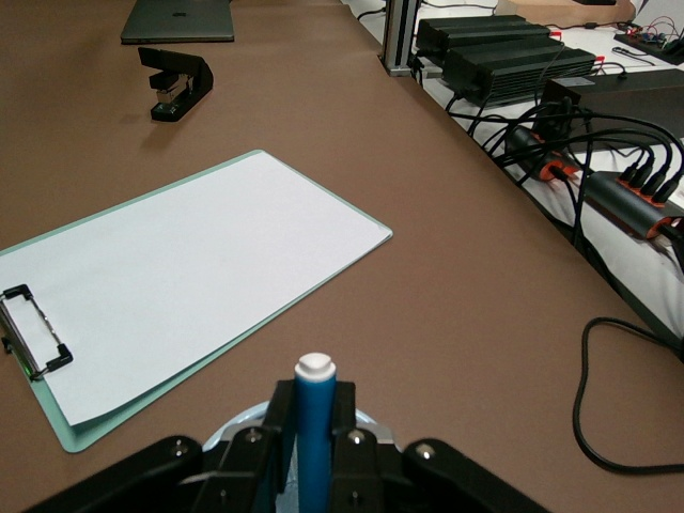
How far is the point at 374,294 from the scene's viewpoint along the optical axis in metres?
0.354

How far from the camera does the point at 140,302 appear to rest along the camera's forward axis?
0.330 m

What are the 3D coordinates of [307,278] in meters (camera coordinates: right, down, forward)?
(-0.032, 0.017, 0.361)

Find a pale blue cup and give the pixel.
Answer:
[286,500]

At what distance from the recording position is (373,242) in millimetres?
402

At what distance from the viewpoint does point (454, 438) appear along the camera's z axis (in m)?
0.266

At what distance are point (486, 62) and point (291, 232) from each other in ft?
1.569

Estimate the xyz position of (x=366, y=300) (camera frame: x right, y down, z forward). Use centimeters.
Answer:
(1.8, 3.6, 34.8)

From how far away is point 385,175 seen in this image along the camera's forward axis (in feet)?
1.619

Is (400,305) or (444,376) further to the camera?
(400,305)

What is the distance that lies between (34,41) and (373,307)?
0.869 meters

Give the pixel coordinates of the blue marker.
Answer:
(316, 426)

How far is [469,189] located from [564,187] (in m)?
0.132

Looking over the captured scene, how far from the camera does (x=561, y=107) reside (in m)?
0.504

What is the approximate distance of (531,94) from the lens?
69.1 centimetres

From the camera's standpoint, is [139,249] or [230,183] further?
[230,183]

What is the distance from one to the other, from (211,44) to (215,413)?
0.774m

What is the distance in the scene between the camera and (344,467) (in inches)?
4.09

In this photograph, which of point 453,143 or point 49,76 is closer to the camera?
point 453,143
